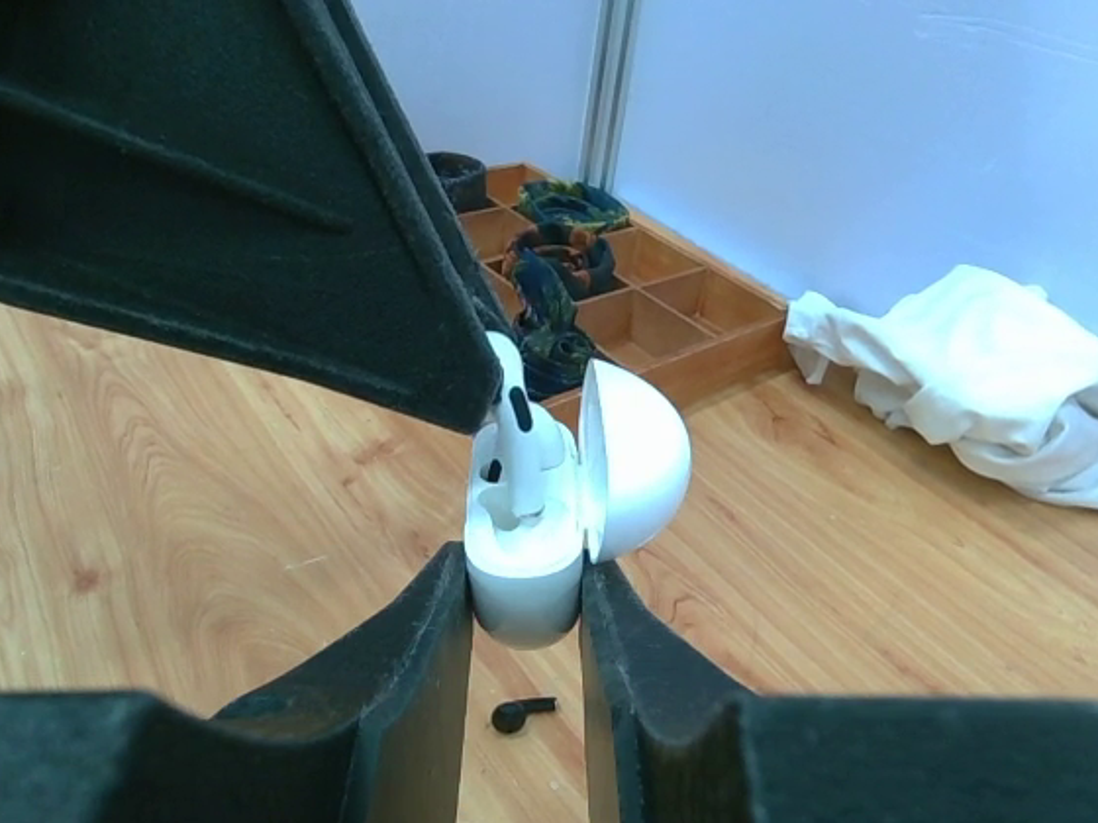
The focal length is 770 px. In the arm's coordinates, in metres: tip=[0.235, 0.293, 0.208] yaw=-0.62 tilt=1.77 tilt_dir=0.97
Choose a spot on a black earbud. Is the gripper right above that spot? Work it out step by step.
Black earbud: at (512, 714)
Where the gripper would land: (527, 565)
Error right in the image: about 0.009 m
Error up in the image: about 0.090 m (measured parallel to the ground, though from here the point appears below the landing spot)
Image right, in the arm's axes = (cos(yaw), sin(yaw)) = (cos(-0.62), sin(-0.62)) = (0.814, -0.581)
Image up, in the arm's axes = (-sin(yaw), cos(yaw)) = (0.581, 0.814)
Move = error right * image right + error up * image up = 0.009 * (0.814, -0.581) + 0.090 * (0.581, 0.814) = (0.060, 0.068) m
Goal = tip + move = (0.235, 0.293) + (0.060, 0.068) = (0.295, 0.361) m
Distance to move = sqrt(0.060^2 + 0.068^2) = 0.091 m
Lined up (within 0.02 m)? 0.091 >= 0.02, so no
